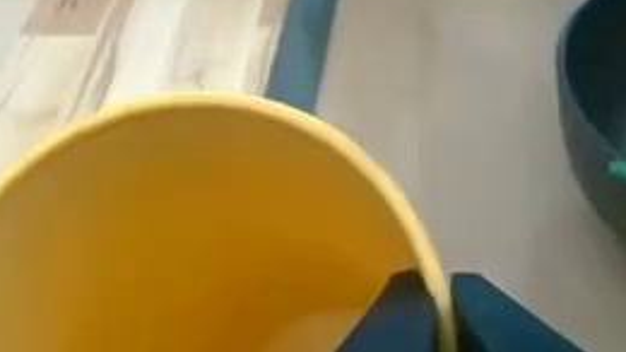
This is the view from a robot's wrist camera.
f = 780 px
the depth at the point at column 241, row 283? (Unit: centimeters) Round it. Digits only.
15
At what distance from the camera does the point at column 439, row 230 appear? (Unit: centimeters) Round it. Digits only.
32
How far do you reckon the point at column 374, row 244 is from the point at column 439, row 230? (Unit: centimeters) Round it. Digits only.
20
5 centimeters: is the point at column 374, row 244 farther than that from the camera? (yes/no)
yes
